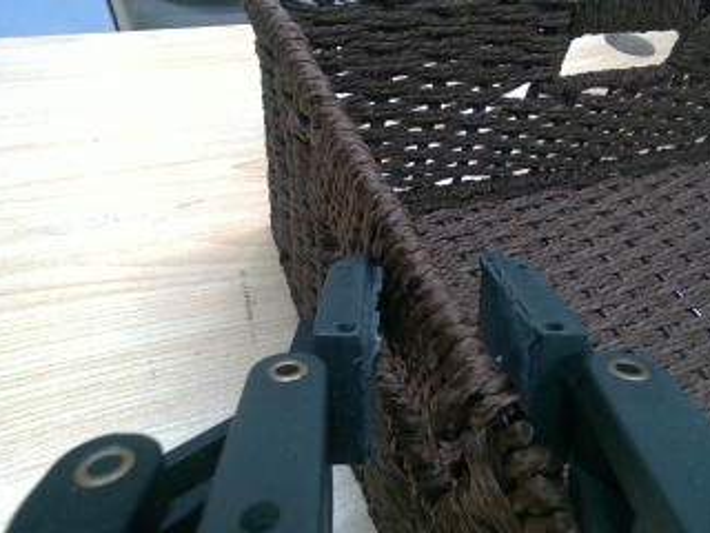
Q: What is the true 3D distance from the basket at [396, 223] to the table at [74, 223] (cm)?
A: Somewhere around 22 cm.
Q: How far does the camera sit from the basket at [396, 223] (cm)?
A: 9 cm, roughly.
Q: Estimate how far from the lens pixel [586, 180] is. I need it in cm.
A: Somewhere near 30 cm.
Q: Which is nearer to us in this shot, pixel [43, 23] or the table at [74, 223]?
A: The table at [74, 223] sits closer.
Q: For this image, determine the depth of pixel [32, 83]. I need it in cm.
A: About 33 cm from the camera.
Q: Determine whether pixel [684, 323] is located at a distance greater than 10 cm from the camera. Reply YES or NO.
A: YES.
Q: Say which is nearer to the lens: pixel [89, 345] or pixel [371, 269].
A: Pretty sure it's pixel [371, 269].
